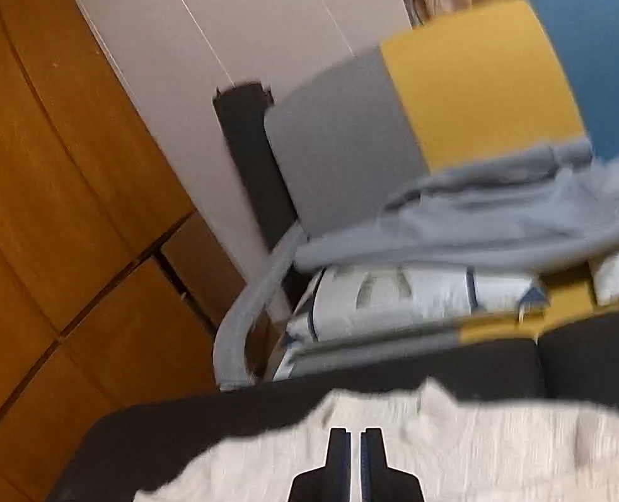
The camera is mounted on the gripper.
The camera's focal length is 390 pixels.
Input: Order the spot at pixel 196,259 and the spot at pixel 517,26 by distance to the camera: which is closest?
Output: The spot at pixel 517,26
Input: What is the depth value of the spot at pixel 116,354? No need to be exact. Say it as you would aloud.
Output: Ninety-six centimetres
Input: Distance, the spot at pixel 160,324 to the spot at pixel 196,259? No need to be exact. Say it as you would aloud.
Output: Twenty-six centimetres
